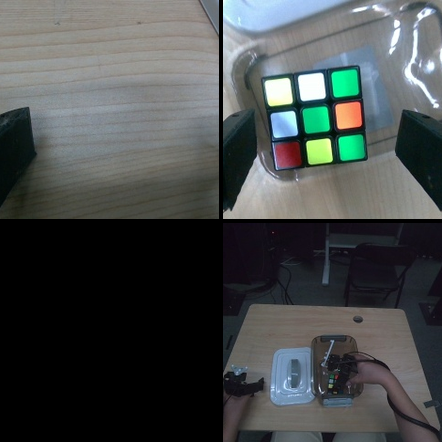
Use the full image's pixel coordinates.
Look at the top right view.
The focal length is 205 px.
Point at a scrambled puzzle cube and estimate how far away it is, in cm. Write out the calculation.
Position in the image: (315, 117)
Edge pixels: (310, 72), (321, 165)
Size in pixels = sqrt((321 - 310)^2 + (165 - 72)^2) = 94 px
Real size ≈ 5.4 cm
Depth = focal length * real size / size in pixels = 205 * 5.4 / 94 = 11.8 cm
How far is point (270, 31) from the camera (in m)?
0.169
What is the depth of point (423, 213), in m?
0.191
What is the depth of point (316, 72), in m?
0.113
